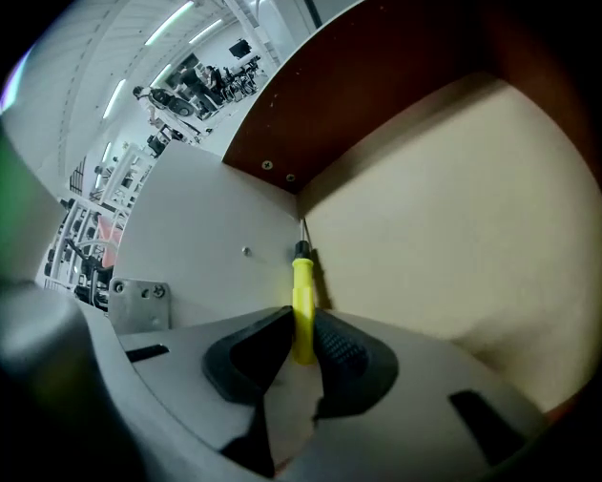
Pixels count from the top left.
the yellow-handled screwdriver @ (302,302)/pixel (319,220) closer to camera ... yellow-handled screwdriver @ (302,302)
estimated 3D distance, the yellow-handled screwdriver @ (302,302) to pixel (421,294) (cm) ... 8.2
point-to-point distance pixel (351,231)–pixel (435,210) (cm) ... 6.2
distance from pixel (315,263) to pixel (319,220) (cm) ... 4.3
depth to pixel (392,213) (cm) ... 9.0
range to pixel (315,263) (cm) ... 14.1
